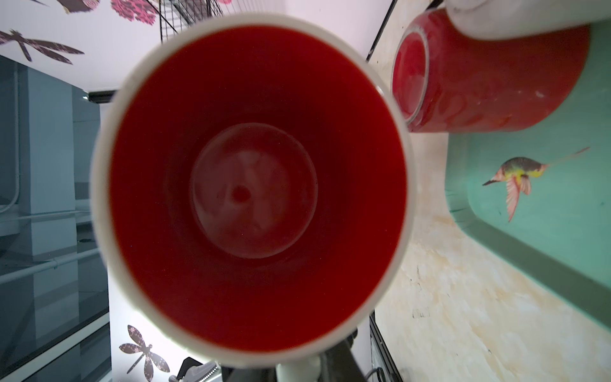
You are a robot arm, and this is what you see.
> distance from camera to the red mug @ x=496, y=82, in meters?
About 0.136 m.
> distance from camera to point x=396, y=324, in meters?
About 0.477 m.
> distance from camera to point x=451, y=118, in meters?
About 0.153 m.
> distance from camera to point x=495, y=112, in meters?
About 0.148 m.
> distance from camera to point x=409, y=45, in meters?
About 0.160 m.
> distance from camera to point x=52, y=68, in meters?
About 0.612 m.
